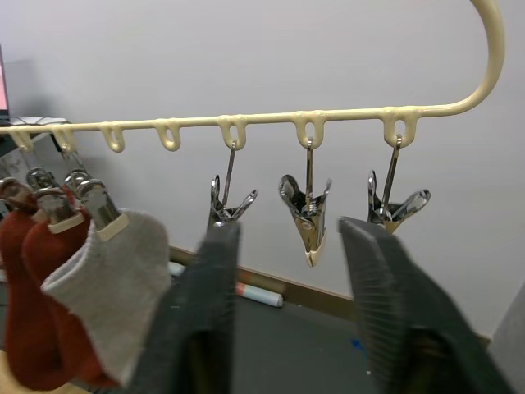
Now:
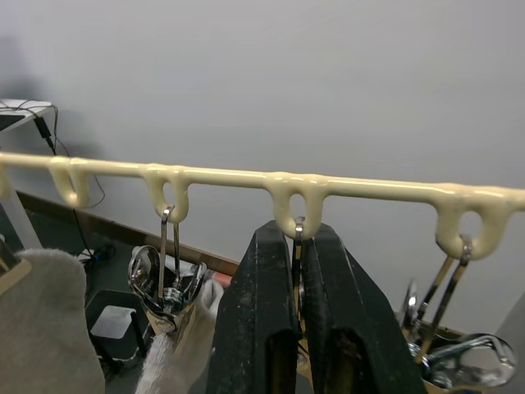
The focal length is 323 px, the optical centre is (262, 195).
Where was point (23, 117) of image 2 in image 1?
[41, 133]
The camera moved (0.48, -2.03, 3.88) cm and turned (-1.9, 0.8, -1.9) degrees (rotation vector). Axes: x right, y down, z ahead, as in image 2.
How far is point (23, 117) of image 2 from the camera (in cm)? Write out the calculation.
Match in image 1: (41, 133)
Lens distortion: small
Without the rotation = (41, 133) rotated by (1.9, -0.8, 1.9) degrees = (35, 114)
Disparity in x = 35 - 23 = 12 px
Pixels from centre = 35 - 262 = -227 px
Depth = (focal length × move right - pixels from centre × move ahead) / disparity = (323 × 0.48 - (-227) × 3.88) / 12 = (155.04 - (-880.76)) / 12 = 1035.8 / 12 = 86.3 cm
